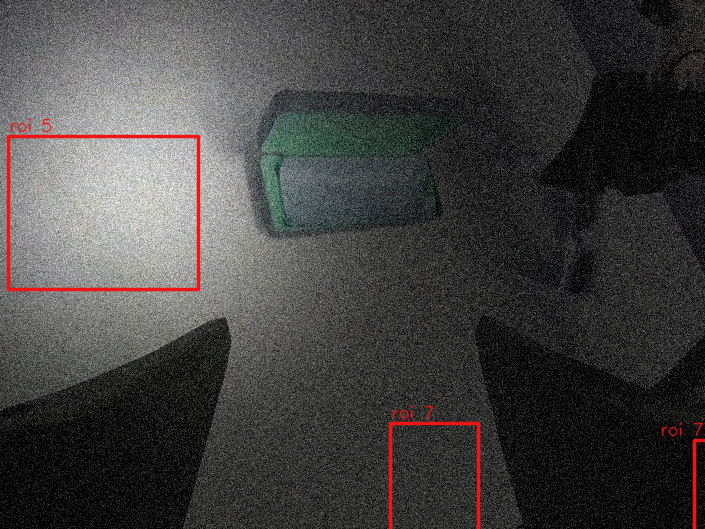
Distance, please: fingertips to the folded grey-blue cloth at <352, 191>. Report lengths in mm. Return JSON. {"estimate_mm": 238}
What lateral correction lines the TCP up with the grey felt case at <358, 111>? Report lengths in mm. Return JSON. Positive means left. {"left_mm": -4}
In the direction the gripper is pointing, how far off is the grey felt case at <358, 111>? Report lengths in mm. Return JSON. {"estimate_mm": 193}
